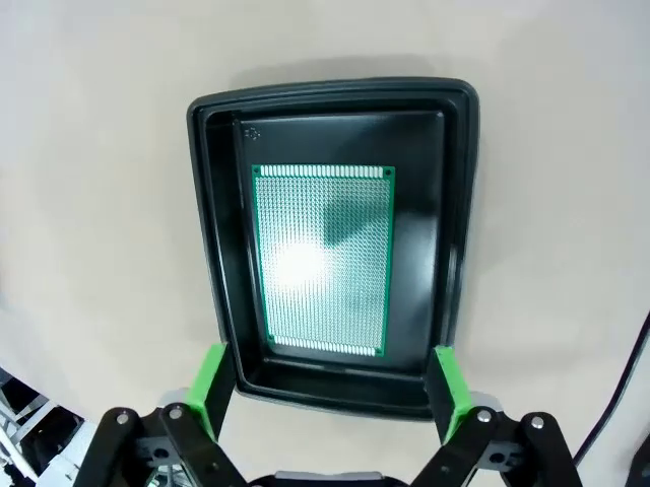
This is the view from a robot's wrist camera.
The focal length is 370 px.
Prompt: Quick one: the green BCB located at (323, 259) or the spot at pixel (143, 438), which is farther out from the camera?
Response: Farther: the green BCB located at (323, 259)

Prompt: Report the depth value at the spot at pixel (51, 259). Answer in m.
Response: Approximately 0.283 m.

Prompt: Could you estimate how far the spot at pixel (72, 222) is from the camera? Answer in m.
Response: 0.257 m.

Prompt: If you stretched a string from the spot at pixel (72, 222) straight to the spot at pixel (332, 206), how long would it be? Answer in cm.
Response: Estimated: 22.8 cm.

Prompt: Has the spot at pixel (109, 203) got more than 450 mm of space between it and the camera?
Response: no

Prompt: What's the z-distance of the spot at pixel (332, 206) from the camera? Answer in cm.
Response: 19.8 cm or so.

